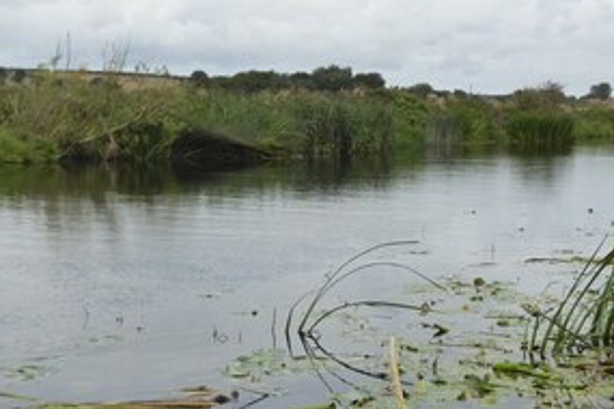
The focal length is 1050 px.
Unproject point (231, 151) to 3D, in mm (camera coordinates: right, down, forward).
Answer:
(-2619, -1834, 38224)

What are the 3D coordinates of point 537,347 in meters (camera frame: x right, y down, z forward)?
(2.01, 1.25, 9.02)

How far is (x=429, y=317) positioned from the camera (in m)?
10.6

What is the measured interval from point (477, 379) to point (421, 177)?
23751mm

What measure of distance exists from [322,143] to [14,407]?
35.5m

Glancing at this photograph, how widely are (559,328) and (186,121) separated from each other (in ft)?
94.3

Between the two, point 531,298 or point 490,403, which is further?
point 531,298

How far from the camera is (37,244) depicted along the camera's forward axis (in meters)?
15.5

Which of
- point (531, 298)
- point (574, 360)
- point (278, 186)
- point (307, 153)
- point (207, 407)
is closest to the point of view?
point (207, 407)

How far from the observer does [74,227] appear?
17.8 m

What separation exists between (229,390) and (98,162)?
92.2ft

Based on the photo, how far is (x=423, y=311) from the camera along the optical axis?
10.7 m

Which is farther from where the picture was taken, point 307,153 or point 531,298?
point 307,153

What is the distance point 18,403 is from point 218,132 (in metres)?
30.3

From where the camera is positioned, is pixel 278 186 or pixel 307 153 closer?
pixel 278 186

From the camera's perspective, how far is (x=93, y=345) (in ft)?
30.2

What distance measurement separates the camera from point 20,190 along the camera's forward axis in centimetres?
2439

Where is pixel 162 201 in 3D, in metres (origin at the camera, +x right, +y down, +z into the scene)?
(-3.00, -0.04, 22.74)

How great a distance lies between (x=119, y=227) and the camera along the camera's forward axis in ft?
58.7

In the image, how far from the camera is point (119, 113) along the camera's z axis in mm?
34929

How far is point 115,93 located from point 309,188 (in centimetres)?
1072

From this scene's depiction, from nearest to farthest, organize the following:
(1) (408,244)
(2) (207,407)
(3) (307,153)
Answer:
(2) (207,407) < (1) (408,244) < (3) (307,153)

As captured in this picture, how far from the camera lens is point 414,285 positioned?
12.6 meters
